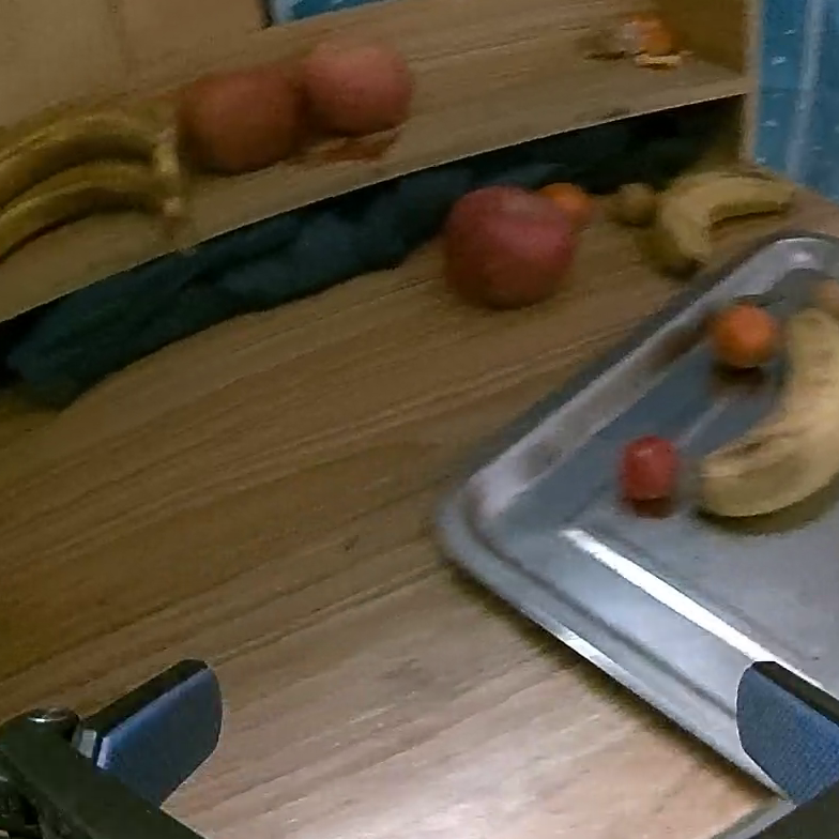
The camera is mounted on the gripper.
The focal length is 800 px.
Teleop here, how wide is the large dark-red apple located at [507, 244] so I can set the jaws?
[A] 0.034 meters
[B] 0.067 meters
B

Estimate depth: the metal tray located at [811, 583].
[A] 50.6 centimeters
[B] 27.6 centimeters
B

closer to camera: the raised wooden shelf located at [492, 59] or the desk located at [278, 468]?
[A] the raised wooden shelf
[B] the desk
B

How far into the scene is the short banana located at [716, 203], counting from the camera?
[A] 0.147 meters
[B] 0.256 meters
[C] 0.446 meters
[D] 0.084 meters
C

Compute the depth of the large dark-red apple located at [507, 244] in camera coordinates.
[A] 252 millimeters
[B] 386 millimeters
B

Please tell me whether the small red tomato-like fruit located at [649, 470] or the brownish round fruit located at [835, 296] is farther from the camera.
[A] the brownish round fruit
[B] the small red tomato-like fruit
A

